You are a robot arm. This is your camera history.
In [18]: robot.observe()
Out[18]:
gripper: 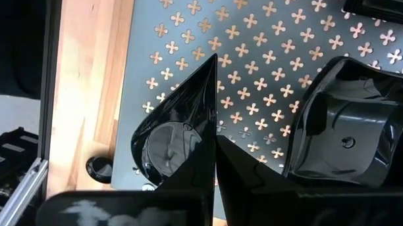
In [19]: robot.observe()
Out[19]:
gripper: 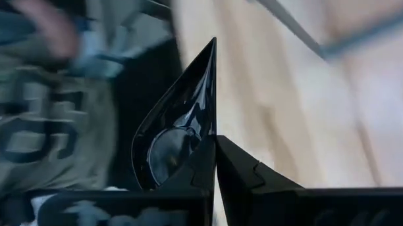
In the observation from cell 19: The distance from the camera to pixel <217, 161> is 9.2 cm.
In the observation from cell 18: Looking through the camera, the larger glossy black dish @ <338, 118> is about 12.3 cm away.
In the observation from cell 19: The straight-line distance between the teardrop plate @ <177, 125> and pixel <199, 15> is 21.6 cm.
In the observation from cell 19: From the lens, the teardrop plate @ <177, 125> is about 12.8 cm away.
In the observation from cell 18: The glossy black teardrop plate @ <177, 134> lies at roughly 13.0 cm from the camera.
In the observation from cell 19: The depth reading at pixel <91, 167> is 68.1 cm.
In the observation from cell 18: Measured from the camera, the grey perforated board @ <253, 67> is 12.2 cm away.
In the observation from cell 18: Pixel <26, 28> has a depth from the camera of 49.5 cm.
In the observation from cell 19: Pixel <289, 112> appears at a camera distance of 21.2 cm.
